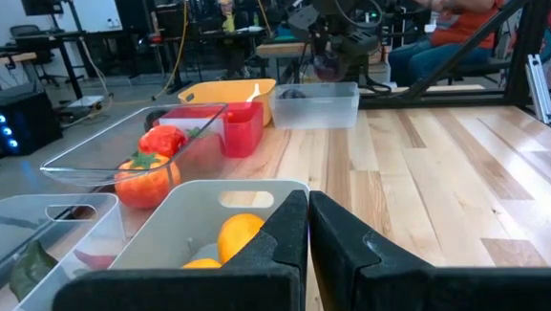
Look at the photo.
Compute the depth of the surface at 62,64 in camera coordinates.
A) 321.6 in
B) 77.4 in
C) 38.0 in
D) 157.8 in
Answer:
D
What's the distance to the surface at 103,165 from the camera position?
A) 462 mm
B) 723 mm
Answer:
A
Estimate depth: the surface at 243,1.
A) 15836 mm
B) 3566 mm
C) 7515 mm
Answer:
B
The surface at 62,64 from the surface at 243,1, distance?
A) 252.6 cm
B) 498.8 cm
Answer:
A
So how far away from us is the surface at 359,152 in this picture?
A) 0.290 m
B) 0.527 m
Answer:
B
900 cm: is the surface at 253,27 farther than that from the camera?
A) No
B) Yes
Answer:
A
